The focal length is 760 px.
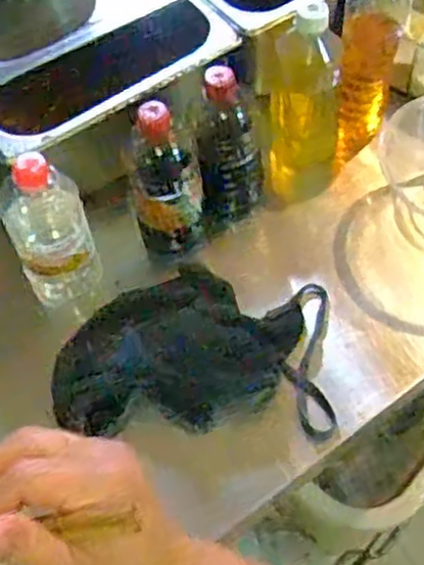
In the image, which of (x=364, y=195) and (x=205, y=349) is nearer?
(x=205, y=349)

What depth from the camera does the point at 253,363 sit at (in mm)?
696

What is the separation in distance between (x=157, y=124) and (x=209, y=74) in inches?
2.78

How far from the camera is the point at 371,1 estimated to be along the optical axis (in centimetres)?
69.1

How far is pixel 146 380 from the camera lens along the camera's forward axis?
2.292 feet

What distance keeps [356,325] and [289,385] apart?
86 mm

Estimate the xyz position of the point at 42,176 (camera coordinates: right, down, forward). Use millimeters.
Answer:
(-145, -91, 643)

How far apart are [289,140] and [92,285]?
0.26 metres

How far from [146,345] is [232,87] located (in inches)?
9.75

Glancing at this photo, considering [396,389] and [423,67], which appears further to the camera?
[423,67]

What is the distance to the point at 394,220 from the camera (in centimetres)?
78.3

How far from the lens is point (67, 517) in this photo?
385mm

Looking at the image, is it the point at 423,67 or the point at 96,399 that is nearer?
the point at 96,399

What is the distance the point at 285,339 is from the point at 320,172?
237mm

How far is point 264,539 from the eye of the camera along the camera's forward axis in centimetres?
81.1

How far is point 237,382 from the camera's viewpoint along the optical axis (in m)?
0.70

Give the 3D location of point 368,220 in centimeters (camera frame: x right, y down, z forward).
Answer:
(16.2, -6.5, 77.7)

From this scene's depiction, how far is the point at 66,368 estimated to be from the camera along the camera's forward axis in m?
0.69

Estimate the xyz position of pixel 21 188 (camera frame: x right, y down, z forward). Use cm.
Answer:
(-16.1, -8.0, 64.1)

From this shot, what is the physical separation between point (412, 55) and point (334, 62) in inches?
5.58

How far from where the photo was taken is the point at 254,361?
697 millimetres
